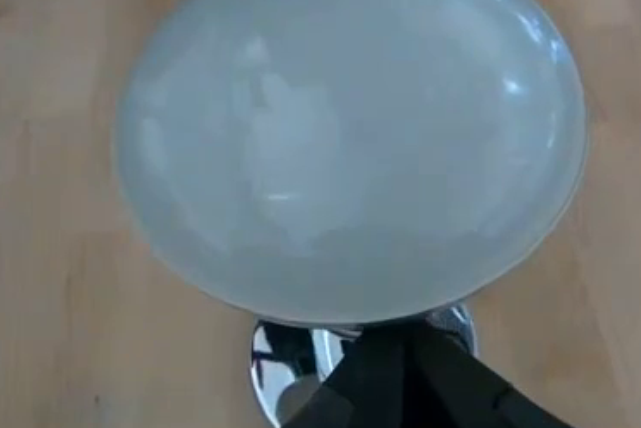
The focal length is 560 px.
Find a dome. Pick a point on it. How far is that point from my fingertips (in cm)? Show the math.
Where the fingertips would meet: at (397, 336), depth: about 10.9 cm
Dome: at (350, 123), depth: about 9.9 cm
Ahead = object depth - fingertip depth = 9.9 - 10.9 = -1.0 cm
Right of the fingertips: about -0.9 cm
Down from the fingertips: about -3.9 cm
Distance = sqrt(ahead^2 + right^2 + down^2) = sqrt((-1.0)^2 + (-0.9)^2 + (-3.9)^2) = 4.1 cm
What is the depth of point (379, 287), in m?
0.090
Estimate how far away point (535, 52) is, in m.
0.103
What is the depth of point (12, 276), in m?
0.293
